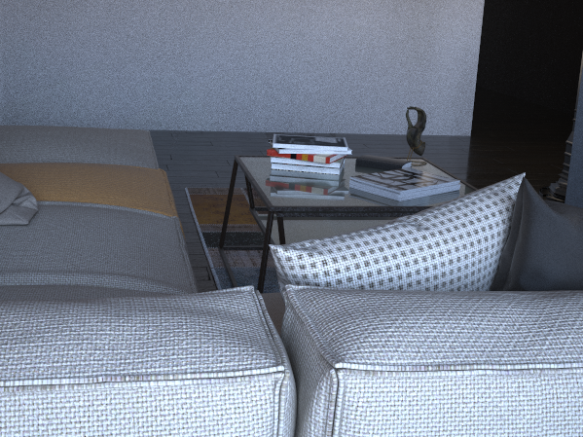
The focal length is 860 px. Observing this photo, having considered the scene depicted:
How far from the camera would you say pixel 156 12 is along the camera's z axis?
5.81 meters

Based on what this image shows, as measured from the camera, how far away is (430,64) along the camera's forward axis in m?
6.30

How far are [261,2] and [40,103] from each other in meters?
1.67

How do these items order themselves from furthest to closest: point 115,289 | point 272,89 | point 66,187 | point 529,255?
1. point 272,89
2. point 66,187
3. point 115,289
4. point 529,255

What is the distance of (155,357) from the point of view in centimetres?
95

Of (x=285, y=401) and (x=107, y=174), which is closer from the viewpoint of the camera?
(x=285, y=401)

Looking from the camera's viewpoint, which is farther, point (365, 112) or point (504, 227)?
point (365, 112)

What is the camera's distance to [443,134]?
6.47 metres

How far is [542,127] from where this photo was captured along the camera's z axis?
279 inches

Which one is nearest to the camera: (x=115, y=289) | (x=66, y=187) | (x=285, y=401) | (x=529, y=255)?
(x=285, y=401)

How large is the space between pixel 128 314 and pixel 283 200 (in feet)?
5.35

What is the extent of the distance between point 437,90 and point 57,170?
13.4 feet

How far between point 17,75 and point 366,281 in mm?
5010

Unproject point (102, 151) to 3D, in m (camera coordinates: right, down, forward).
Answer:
(-0.74, -0.26, 3.35)

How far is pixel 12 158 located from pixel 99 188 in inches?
27.6

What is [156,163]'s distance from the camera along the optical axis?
3.36m

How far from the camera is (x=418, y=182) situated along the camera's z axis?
2.83 m

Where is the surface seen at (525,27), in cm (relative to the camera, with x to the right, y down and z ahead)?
(240, -196, 884)

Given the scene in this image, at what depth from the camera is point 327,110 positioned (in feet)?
20.5

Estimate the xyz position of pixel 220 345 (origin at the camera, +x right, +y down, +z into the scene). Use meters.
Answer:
(-0.08, 0.14, 0.98)

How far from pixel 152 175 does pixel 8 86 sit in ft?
10.4

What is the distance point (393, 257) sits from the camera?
127 centimetres

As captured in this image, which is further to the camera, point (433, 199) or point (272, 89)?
point (272, 89)
